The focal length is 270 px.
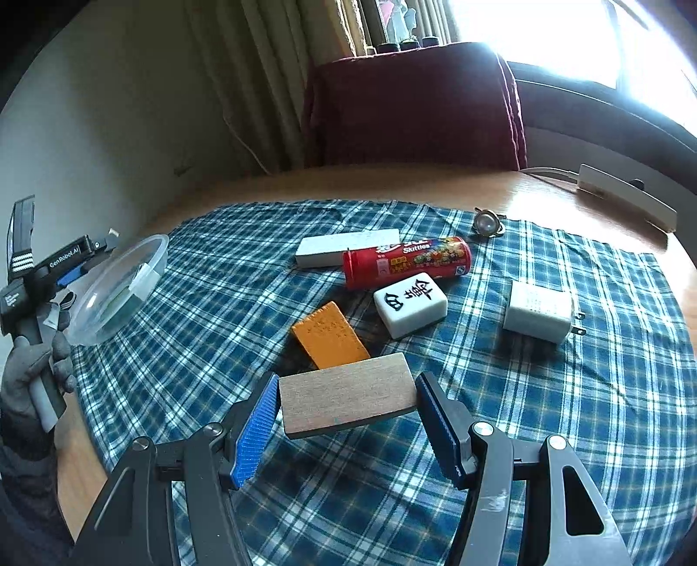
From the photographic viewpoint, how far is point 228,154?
29.00 inches

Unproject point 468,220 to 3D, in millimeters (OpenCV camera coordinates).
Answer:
(122, -88, 246)

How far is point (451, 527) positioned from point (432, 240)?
17.6 centimetres

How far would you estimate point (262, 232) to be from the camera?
0.31m

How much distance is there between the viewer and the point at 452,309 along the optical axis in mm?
171

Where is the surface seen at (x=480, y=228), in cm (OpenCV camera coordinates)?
(12.0, -7.2, 21.8)

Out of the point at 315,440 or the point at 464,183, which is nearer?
the point at 315,440

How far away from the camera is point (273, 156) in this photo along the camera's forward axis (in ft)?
2.35

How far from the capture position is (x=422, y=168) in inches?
15.07

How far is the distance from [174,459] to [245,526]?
7.6 centimetres

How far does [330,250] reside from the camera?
222 millimetres

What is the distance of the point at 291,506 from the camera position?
10.4 cm

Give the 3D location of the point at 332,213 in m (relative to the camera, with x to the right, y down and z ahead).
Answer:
(-0.021, -0.109, 0.301)

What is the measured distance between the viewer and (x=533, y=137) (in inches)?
15.54

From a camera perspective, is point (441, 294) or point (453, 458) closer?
point (453, 458)

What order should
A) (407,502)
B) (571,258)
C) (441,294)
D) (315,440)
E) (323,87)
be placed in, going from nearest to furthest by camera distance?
(407,502) < (315,440) < (441,294) < (571,258) < (323,87)

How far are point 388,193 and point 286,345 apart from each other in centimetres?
24.6

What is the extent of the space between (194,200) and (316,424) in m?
0.69

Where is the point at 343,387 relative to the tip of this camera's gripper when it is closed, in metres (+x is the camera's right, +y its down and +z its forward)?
(-0.004, -0.002, -0.017)

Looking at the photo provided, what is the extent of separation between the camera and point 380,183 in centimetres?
35.5

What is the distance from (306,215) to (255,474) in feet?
0.93

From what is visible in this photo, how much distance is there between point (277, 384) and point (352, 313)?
0.285 feet

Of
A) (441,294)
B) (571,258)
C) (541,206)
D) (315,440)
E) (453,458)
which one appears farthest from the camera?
(541,206)

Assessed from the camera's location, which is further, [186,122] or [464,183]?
[186,122]

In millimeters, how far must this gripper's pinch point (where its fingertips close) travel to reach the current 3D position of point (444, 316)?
74

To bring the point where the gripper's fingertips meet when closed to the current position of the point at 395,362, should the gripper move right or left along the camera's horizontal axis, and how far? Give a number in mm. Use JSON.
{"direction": "right", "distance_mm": 19}

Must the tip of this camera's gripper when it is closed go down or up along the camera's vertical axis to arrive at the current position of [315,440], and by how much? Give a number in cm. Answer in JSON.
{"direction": "down", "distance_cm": 3.5}
